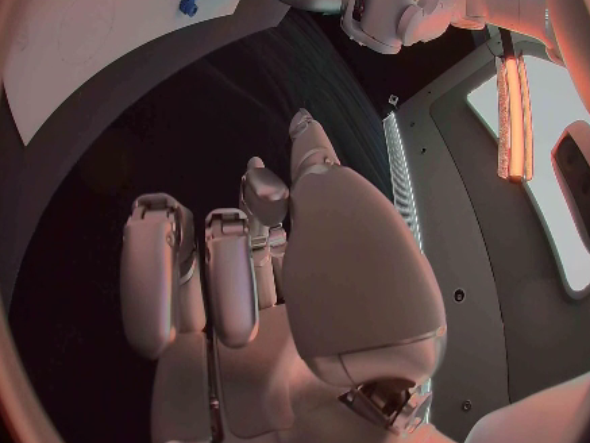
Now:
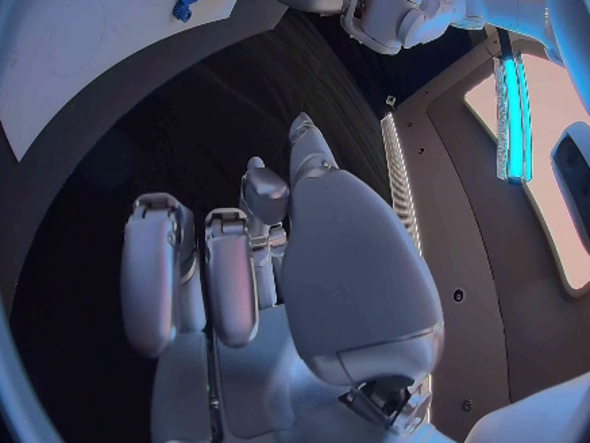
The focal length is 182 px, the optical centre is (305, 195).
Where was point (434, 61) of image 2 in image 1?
[436, 61]
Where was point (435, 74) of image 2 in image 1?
[437, 74]
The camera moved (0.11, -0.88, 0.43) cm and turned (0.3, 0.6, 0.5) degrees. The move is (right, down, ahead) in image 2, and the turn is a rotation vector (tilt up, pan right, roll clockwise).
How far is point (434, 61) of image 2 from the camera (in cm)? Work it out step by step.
In image 1: (436, 61)
Lens distortion: too large to triangulate
Depth by eye ~ 206.5 cm
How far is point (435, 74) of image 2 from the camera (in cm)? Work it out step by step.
In image 1: (437, 74)
Lens distortion: too large to triangulate
Depth by eye ~ 219.6 cm
